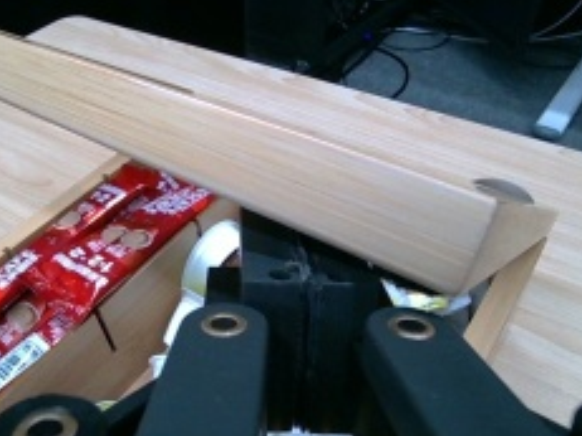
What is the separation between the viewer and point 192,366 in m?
0.063

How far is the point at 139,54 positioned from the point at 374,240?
55.7 cm

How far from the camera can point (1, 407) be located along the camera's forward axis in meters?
0.209

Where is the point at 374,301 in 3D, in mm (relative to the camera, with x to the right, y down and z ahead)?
(12, 12, 80)

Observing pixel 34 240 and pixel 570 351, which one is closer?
pixel 34 240

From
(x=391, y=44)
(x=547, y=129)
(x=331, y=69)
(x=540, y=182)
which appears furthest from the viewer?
(x=391, y=44)

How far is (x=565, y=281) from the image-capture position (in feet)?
1.114

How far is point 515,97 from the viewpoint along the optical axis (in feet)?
5.429

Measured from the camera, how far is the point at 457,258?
0.074 metres

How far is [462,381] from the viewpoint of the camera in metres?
0.063

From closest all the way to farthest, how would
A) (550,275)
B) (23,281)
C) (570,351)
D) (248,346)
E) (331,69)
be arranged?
(248,346), (23,281), (570,351), (550,275), (331,69)

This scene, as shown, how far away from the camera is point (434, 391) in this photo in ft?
0.201

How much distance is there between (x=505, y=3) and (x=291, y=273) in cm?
172.5

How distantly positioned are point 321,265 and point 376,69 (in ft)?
5.920

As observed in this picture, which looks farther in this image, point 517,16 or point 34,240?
point 517,16

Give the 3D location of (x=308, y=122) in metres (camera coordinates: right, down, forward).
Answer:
(0.014, -0.081, 0.470)

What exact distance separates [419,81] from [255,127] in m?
1.741

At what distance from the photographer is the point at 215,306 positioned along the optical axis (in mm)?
76

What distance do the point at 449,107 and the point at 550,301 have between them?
138.3 centimetres

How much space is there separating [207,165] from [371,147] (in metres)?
0.364

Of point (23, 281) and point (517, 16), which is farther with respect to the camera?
point (517, 16)

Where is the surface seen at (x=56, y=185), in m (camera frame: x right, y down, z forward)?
(-0.187, -0.026, 0.420)

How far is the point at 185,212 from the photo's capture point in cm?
28.2
